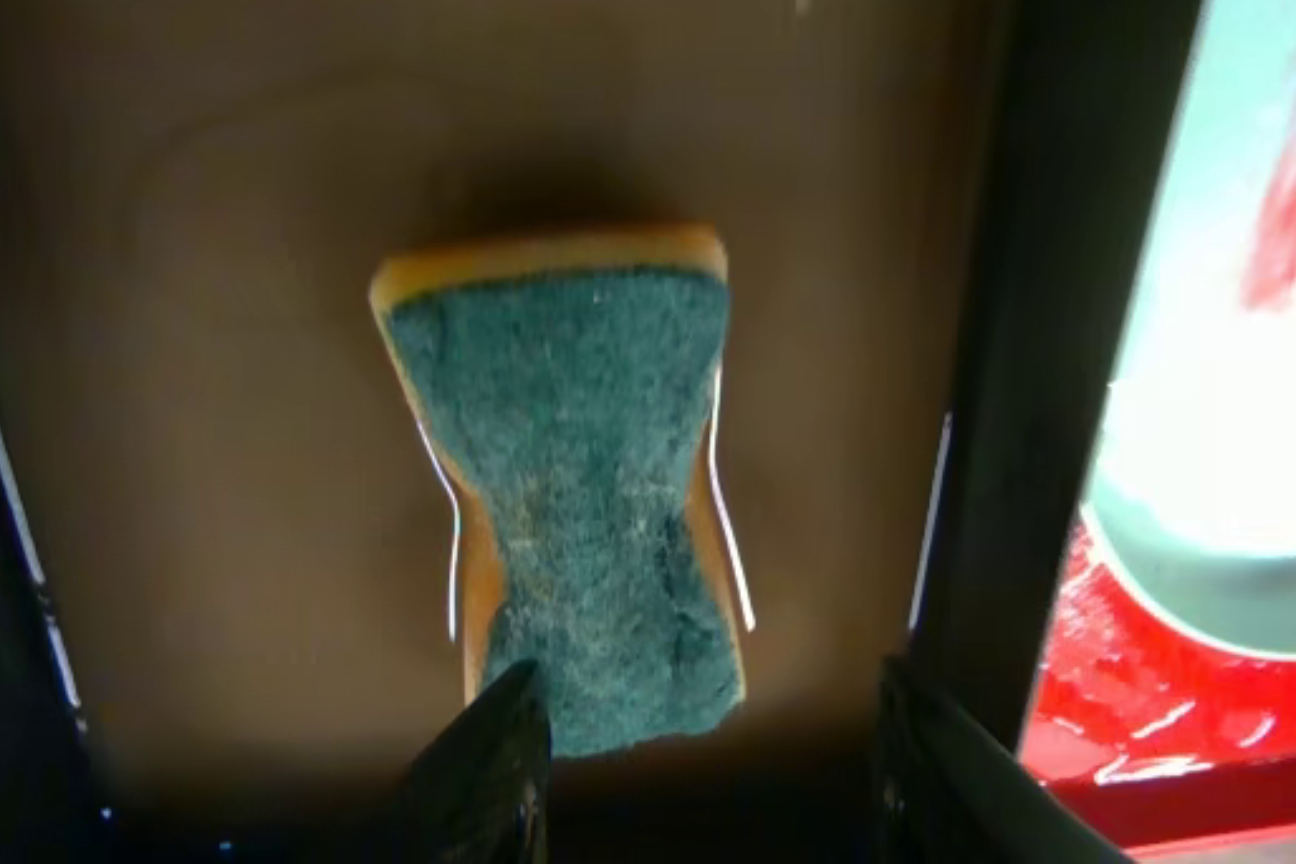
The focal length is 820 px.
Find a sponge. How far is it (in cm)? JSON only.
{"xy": [569, 481], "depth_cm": 13.3}
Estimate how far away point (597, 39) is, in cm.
13.3
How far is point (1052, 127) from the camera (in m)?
0.141
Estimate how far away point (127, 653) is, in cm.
15.6
